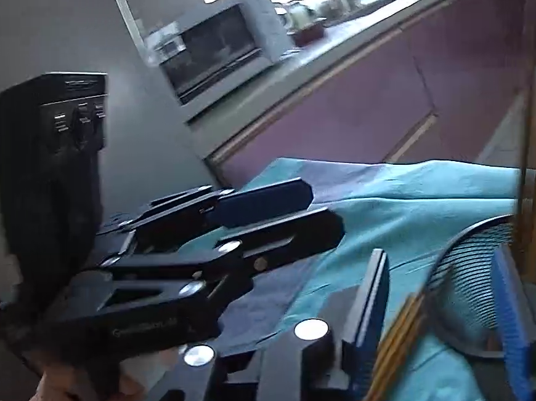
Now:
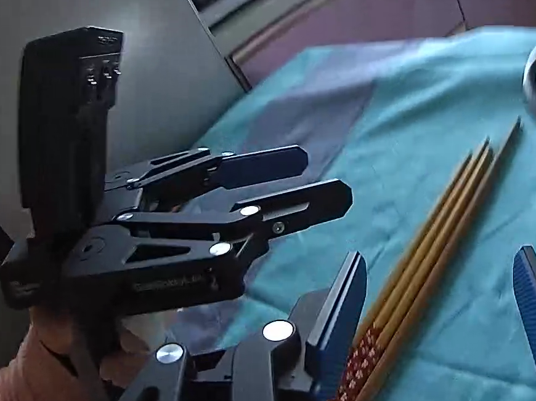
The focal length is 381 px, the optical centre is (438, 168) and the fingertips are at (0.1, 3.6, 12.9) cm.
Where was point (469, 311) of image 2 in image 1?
out of view
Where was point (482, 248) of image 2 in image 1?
[415, 376]
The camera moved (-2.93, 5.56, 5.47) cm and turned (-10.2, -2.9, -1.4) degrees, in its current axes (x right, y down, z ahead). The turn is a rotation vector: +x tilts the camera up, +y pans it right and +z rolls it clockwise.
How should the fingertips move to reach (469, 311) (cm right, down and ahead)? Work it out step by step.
Match in image 1: out of view, so can't triangulate
Estimated depth ≈ 17.5 cm
Right of the camera ≈ 1.5 cm
Down from the camera ≈ 6.9 cm
Offset = (right, down, depth) − fingertips = (1.5, 6.9, 17.5) − (0.1, 3.6, 12.9) = (1.4, 3.3, 4.6) cm
Is that point where the fingertips would close? no
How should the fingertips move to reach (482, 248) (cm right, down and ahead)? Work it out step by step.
Match in image 1: (415, 376)
Lens distortion: too large to triangulate
Estimated depth ≈ 20.0 cm
Right of the camera = (x − centre x) × depth / focal length = (482 − 438) × 20.0 / 381 = 2.3 cm
Down from the camera = (y − centre y) × depth / focal length = (248 − 168) × 20.0 / 381 = 4.2 cm
Offset = (right, down, depth) − fingertips = (2.3, 4.2, 20.0) − (0.1, 3.6, 12.9) = (2.2, 0.6, 7.1) cm
Is that point where the fingertips would close? no
